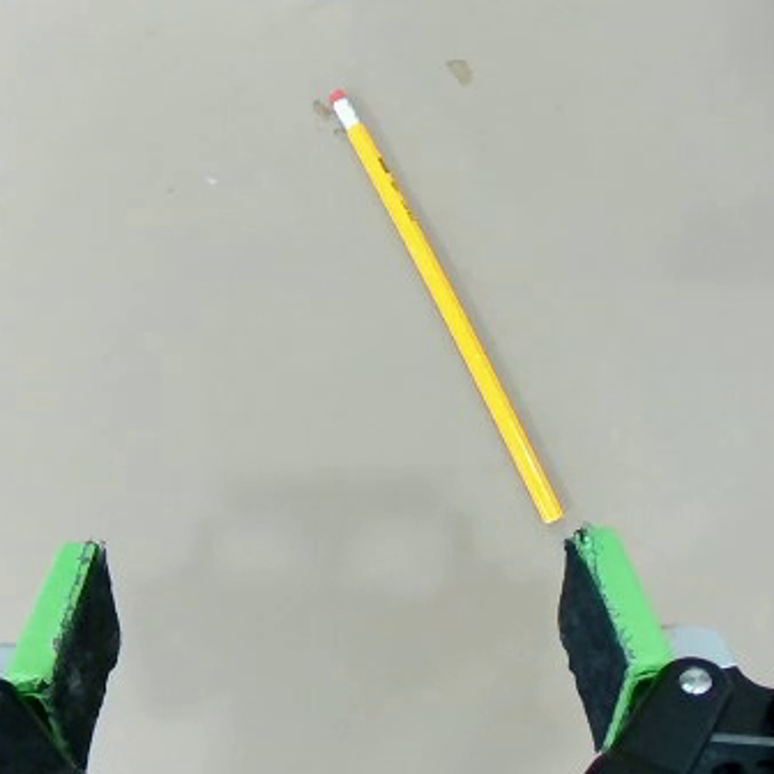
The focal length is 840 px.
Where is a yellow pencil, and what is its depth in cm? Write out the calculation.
Position in the image: (360, 134)
Endpoints: (339, 93), (556, 518)
Apparent span = √((556 - 339)² + (518 - 93)²) = 477 px
Real span ≈ 18.3 cm
Distance from the camera = focal length · real span / apparent span = 840 · 18.3 / 477 = 32.2 cm
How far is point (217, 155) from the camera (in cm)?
34.2
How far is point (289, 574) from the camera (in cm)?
31.1
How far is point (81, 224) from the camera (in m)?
0.352
